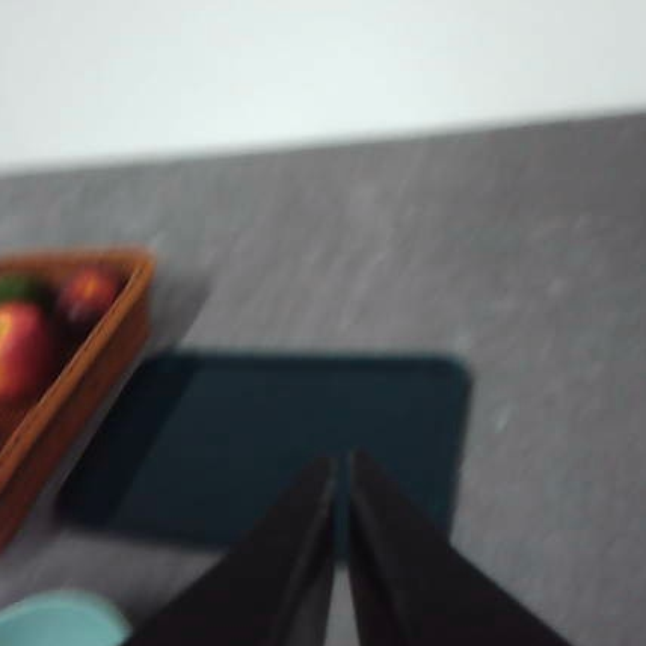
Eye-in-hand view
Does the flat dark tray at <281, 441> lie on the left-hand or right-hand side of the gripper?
left
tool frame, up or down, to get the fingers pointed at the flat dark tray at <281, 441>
down
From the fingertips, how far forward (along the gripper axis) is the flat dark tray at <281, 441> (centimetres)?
29.5
